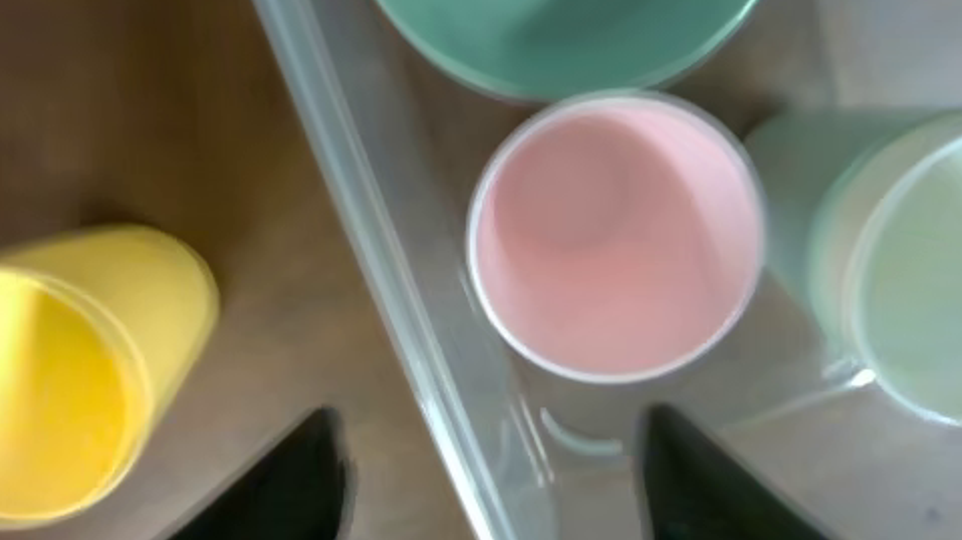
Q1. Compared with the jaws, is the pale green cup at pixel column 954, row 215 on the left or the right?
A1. Right

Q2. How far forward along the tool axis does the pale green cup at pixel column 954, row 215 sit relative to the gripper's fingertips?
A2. Approximately 70mm

